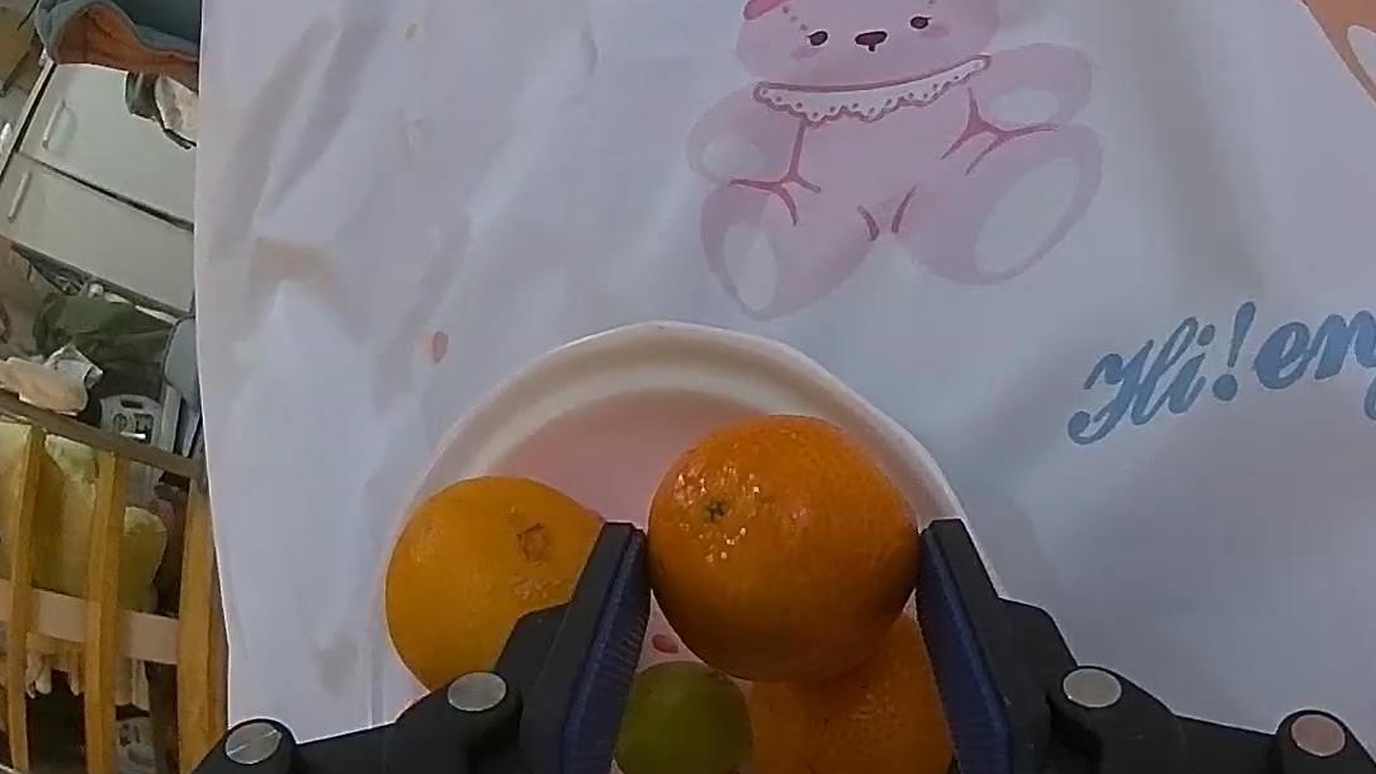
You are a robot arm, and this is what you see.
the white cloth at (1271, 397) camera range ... 11.2 cm.
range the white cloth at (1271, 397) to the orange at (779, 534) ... 8.5 cm.
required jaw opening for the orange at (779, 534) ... 4.0 cm.
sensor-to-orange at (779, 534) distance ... 10.6 cm.
